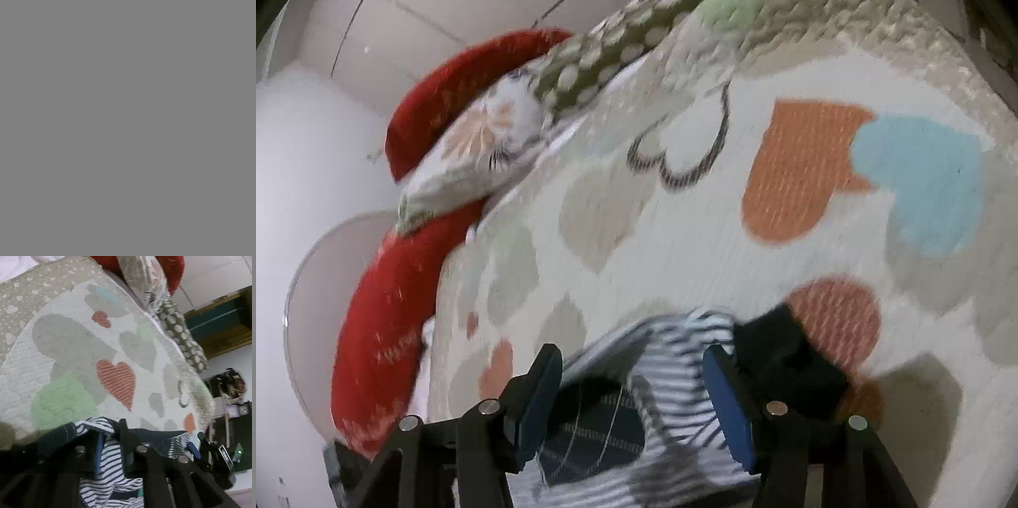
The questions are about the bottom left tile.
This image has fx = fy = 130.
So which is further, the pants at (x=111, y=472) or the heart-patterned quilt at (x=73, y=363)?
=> heart-patterned quilt
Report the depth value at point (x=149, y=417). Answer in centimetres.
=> 26.5
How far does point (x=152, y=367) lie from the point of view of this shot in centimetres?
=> 33.3
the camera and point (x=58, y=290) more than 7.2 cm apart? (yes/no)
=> Yes.
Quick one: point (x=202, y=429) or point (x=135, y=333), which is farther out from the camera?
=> point (x=202, y=429)
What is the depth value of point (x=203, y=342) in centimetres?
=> 266.2
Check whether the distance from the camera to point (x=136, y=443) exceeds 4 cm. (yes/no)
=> Yes.
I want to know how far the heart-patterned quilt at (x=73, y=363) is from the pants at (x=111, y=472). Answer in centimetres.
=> 15.1
